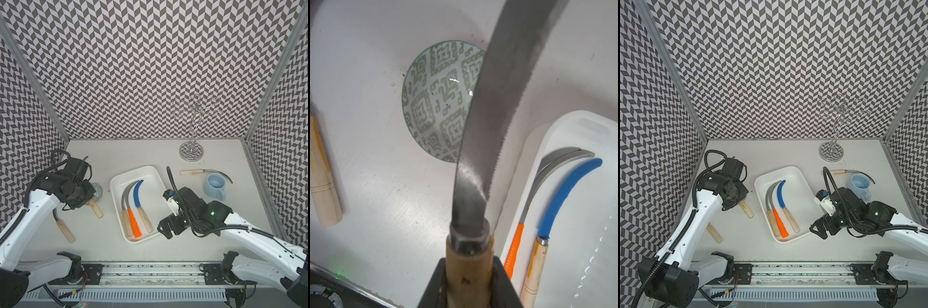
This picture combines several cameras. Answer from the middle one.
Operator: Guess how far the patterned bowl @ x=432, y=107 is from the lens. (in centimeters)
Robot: approx. 23 cm
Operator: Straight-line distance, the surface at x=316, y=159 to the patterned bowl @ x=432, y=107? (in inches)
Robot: approx. 6 in
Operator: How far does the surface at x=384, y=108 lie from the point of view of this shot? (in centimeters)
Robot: approx. 23 cm
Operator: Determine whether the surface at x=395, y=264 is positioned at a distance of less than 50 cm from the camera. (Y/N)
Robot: Y
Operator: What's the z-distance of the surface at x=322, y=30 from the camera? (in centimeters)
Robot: approx. 21 cm
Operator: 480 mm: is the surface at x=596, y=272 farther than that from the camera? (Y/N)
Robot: N
